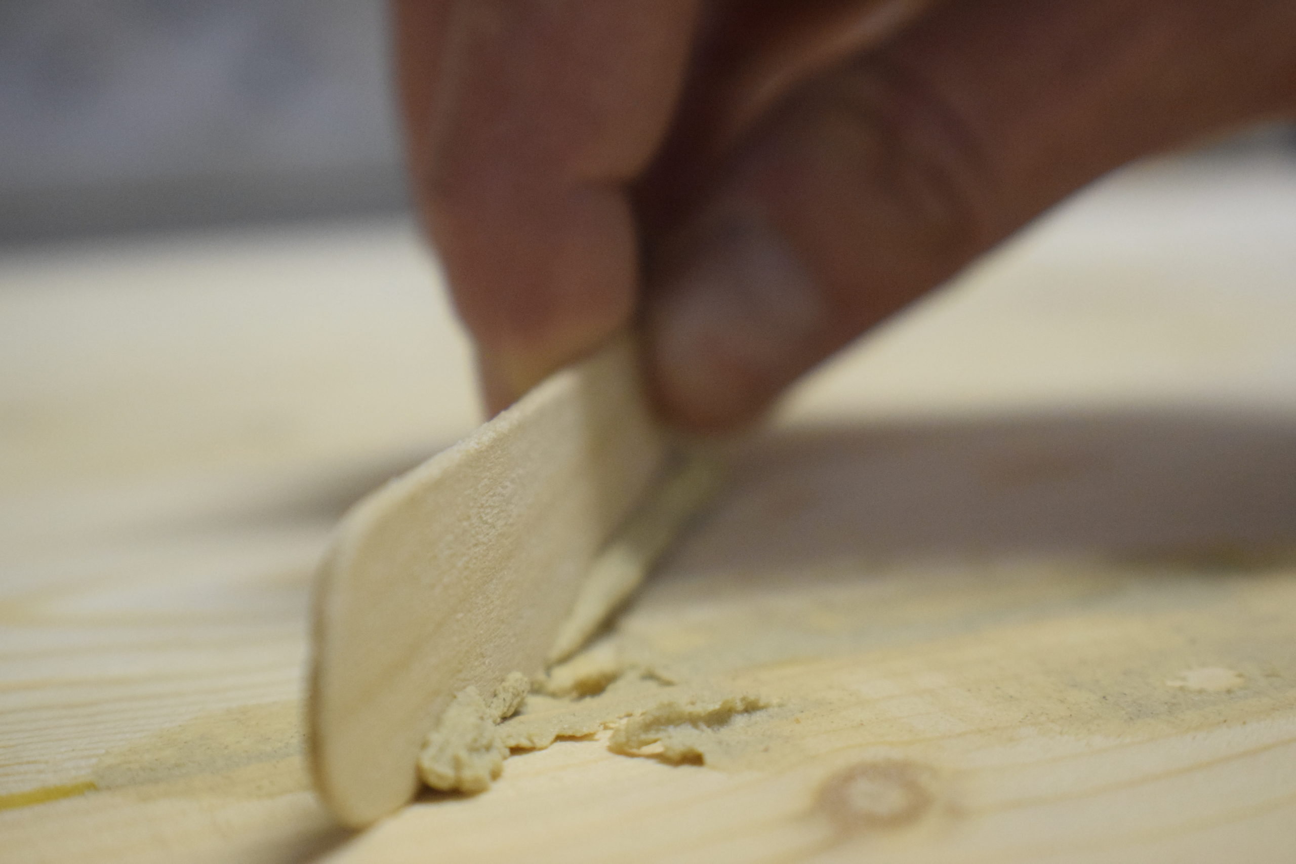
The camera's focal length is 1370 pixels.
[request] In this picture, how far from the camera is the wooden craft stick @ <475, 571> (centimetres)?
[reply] approx. 9.7 centimetres
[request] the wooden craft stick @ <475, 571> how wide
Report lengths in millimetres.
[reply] approx. 18 millimetres
